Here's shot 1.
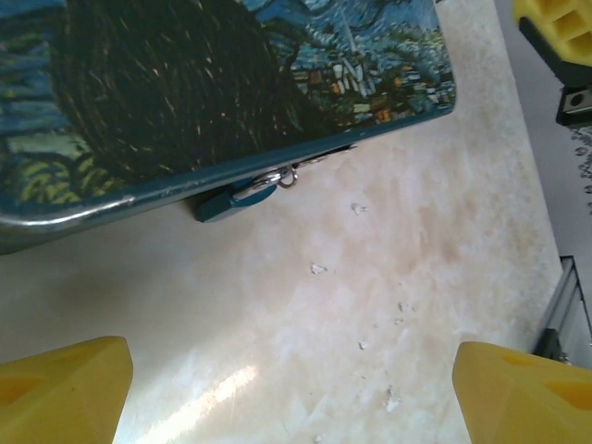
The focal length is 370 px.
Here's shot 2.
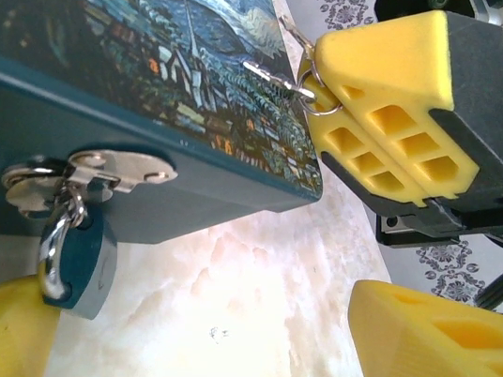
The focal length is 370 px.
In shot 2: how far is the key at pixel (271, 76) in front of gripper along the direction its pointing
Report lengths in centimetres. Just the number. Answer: 4.5
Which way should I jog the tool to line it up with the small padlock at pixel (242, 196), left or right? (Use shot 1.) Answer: left
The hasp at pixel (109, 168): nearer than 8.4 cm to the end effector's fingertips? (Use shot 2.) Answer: Yes
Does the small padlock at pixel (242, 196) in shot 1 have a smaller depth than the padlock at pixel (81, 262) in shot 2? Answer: No
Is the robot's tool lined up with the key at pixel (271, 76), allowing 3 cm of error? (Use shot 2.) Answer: No
